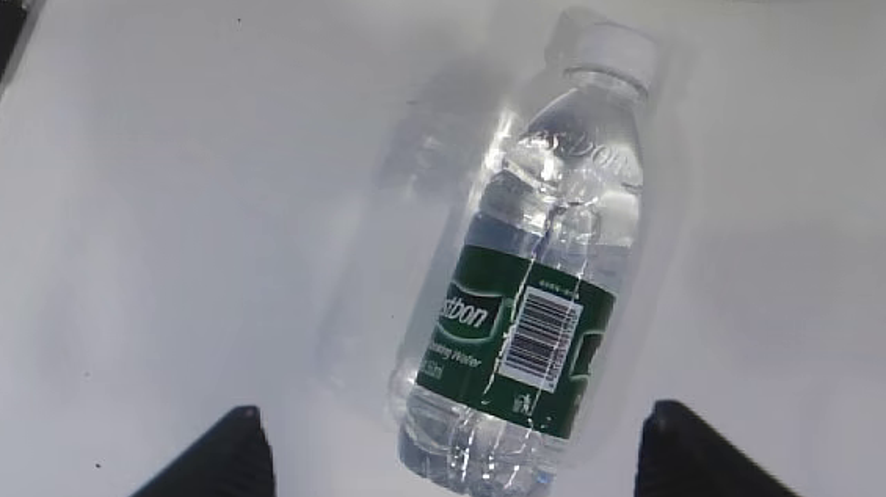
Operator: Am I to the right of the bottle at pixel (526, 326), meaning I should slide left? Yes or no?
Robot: no
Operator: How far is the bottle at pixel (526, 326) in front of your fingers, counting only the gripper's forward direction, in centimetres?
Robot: 12.5 cm
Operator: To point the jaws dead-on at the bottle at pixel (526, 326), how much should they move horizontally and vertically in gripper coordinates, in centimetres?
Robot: 2.7 cm right and 5.2 cm down
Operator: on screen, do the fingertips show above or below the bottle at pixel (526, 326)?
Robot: below
